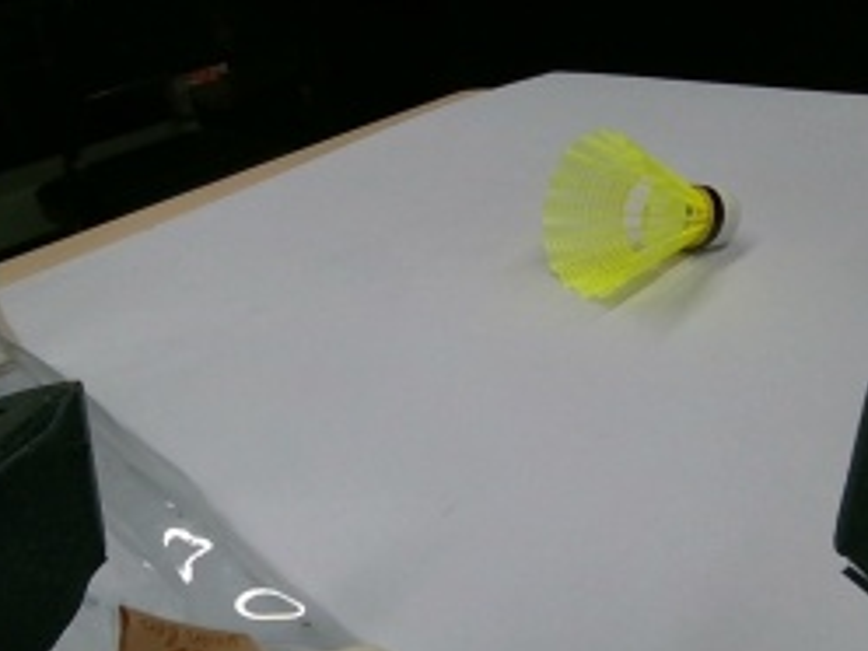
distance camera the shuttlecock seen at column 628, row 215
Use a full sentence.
The depth of the shuttlecock seen at column 628, row 215 is 12.8 inches.

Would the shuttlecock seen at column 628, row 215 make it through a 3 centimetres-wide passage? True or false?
False

